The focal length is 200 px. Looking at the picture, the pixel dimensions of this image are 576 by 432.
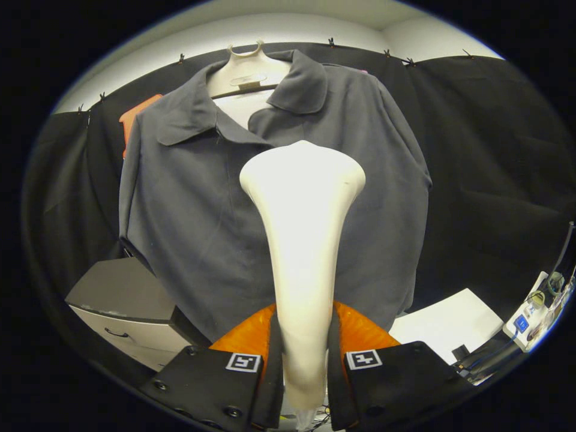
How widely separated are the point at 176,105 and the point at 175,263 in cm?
26.1

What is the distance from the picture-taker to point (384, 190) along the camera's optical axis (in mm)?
248

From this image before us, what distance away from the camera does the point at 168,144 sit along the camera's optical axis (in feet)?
0.68

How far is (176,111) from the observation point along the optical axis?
0.654 ft

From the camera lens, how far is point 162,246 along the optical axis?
238 mm

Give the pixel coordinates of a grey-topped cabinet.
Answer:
(122,300)

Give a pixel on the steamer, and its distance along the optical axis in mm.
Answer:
(302, 240), 112 mm

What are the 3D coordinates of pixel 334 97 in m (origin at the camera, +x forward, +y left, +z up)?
(0.216, -0.059, 0.187)

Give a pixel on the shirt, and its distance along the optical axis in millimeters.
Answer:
[198, 198], 234 millimeters

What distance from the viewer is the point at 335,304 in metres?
0.12

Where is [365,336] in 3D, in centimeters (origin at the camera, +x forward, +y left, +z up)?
(7.7, -3.9, -7.2)

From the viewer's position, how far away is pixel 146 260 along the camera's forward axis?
0.22 metres

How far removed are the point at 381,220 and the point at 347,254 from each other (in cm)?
7.5

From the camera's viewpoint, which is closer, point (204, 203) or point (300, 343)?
point (300, 343)

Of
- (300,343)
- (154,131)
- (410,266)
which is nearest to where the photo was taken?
(300,343)

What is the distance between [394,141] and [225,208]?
0.25 m

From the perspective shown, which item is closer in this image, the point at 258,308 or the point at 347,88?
the point at 347,88

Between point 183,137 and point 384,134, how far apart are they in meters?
0.27

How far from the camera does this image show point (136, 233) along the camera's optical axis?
0.20 meters

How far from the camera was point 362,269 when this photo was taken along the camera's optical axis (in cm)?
27.3
